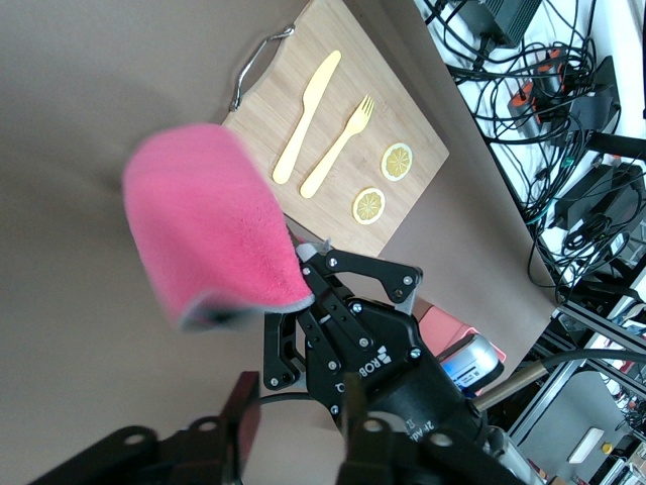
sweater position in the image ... not in frame
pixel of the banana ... not visible
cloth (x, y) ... (208,227)
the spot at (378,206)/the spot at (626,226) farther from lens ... the spot at (626,226)
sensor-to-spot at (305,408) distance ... 29.9in
